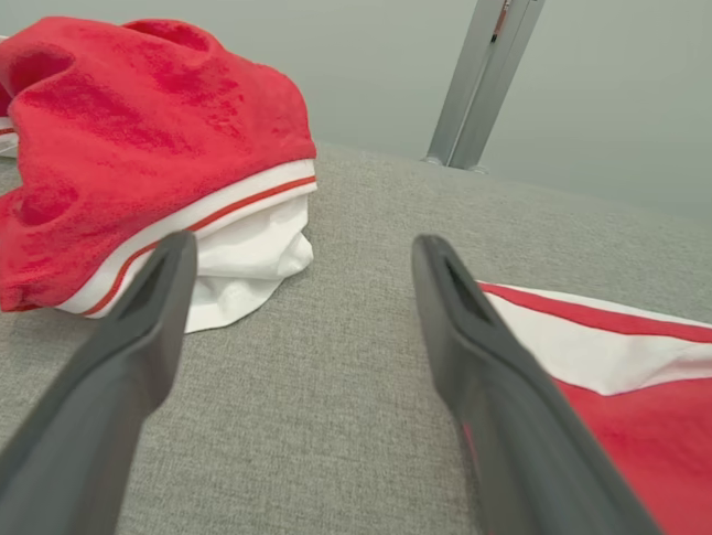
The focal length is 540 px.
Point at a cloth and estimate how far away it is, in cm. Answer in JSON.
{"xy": [148, 125], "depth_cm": 24.4}
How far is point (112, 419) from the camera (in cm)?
6.9
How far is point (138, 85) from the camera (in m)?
0.25
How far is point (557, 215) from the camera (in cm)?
39.6
